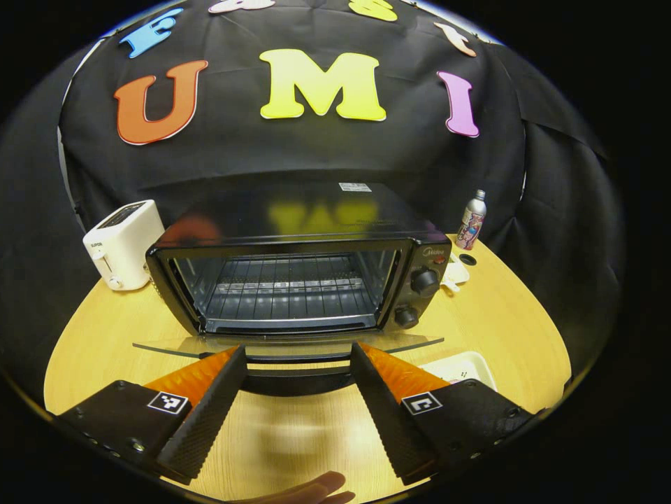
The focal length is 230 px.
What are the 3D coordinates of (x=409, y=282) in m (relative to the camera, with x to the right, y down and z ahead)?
(0.079, 0.036, 0.227)

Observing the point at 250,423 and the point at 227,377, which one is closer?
the point at 227,377

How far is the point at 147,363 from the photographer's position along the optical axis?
0.198 metres

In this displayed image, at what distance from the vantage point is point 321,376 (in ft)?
0.463

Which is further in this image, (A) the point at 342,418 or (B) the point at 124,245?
(B) the point at 124,245

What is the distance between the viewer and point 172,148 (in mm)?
387

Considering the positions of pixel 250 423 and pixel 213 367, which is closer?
pixel 213 367

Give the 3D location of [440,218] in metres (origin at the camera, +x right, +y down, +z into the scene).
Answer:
(0.355, -0.128, 0.684)

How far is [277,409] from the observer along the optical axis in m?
0.194

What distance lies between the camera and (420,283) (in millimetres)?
222

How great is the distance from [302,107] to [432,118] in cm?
36.1

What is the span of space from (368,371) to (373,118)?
0.588 m

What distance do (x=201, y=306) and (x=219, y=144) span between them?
428 mm

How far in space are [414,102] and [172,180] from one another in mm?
686

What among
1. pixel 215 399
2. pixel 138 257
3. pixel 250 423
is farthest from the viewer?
pixel 138 257

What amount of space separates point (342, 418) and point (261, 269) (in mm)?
279

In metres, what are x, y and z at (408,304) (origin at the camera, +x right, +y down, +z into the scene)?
(0.089, 0.069, 0.251)

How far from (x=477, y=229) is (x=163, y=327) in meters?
0.708

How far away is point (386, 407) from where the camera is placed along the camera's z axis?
7.6cm

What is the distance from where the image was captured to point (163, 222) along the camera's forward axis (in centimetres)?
47.8

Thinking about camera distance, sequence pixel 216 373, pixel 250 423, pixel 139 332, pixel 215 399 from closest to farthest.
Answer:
pixel 215 399, pixel 216 373, pixel 250 423, pixel 139 332

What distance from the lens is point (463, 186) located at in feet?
2.054

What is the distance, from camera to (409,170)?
568 mm
